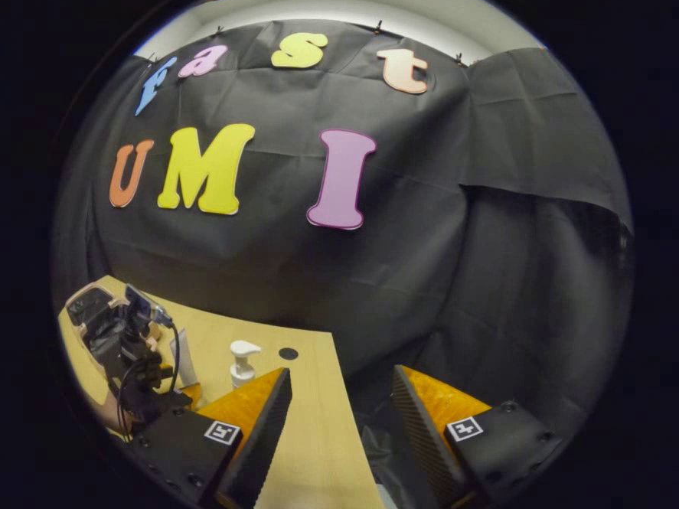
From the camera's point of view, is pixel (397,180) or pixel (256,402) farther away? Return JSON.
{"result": "pixel (397,180)"}
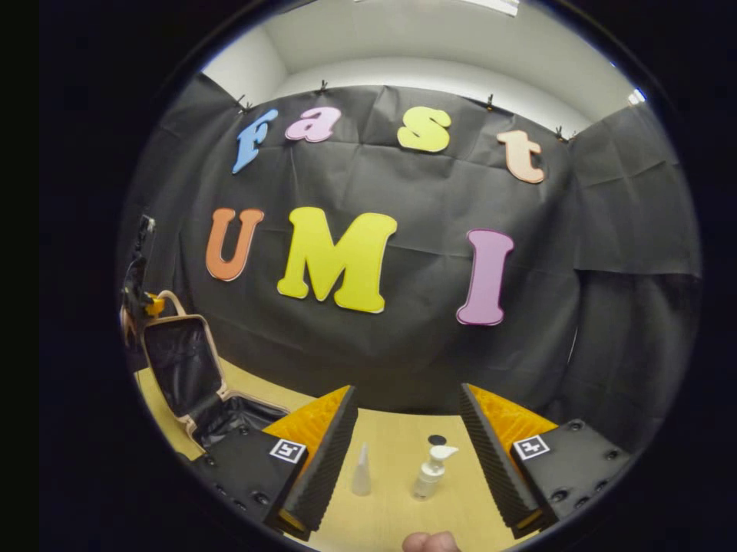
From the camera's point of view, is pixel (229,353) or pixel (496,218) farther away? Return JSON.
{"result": "pixel (229,353)"}
